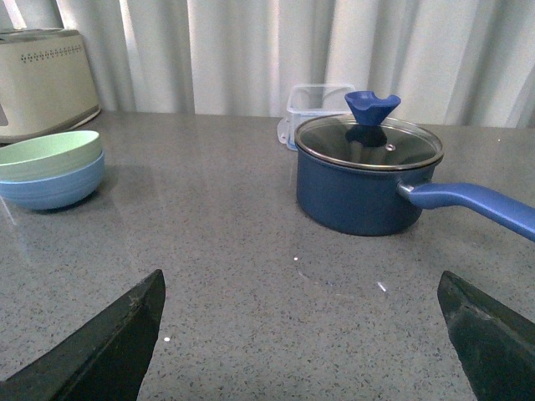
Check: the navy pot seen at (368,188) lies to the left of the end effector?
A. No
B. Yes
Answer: A. No
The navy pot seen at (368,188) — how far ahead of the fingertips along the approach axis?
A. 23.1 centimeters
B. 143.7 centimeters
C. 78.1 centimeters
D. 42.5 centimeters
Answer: A. 23.1 centimeters
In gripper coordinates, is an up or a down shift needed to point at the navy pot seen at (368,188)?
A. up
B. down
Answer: B. down
